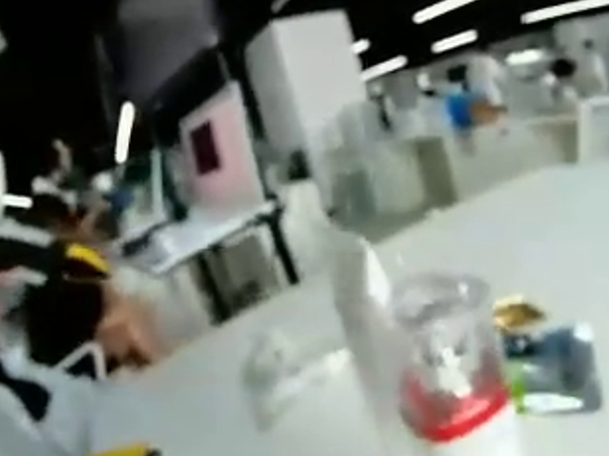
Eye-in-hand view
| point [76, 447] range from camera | 59.1cm |
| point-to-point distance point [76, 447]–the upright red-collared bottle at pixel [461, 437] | 72.8cm |
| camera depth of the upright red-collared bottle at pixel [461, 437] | 12.7cm |
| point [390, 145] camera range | 366.6cm |
